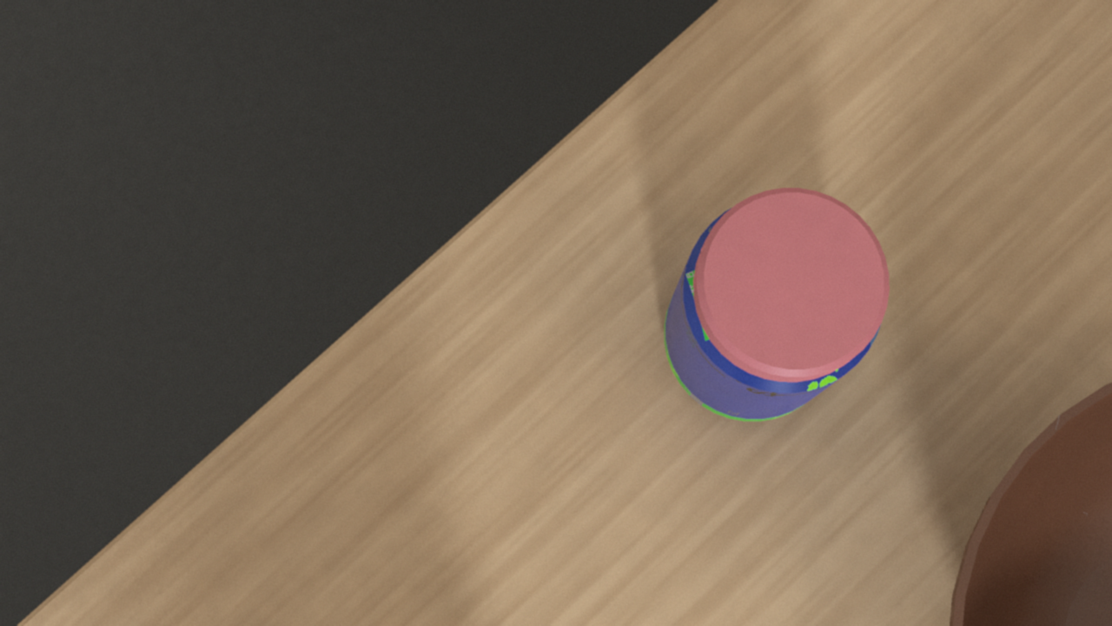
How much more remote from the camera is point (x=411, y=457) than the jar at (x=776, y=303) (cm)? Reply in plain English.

Point (x=411, y=457) is 9.9 cm farther back.

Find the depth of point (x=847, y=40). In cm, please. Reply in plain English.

Close to 59.8 cm.

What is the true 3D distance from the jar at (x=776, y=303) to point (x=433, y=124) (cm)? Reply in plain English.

That's roughly 82.8 cm.

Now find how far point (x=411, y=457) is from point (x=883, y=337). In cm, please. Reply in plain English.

Straight line: 17.7 cm.

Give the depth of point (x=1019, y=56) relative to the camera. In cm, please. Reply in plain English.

The depth is 59.7 cm.

